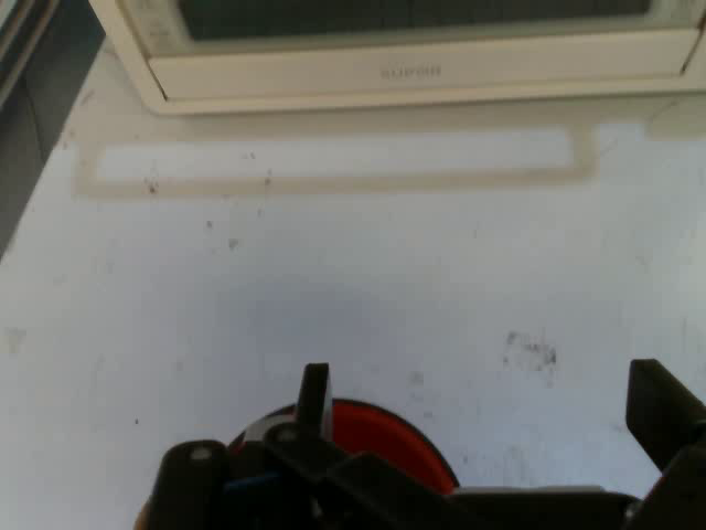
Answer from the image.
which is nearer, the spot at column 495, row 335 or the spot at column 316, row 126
the spot at column 495, row 335

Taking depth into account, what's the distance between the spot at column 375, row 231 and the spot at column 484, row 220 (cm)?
7.0 centimeters

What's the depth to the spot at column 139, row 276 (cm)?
43.6 centimeters

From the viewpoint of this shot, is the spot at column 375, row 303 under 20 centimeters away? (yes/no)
no

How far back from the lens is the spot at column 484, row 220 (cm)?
42.6 centimeters

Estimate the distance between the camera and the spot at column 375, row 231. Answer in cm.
43.2 centimeters

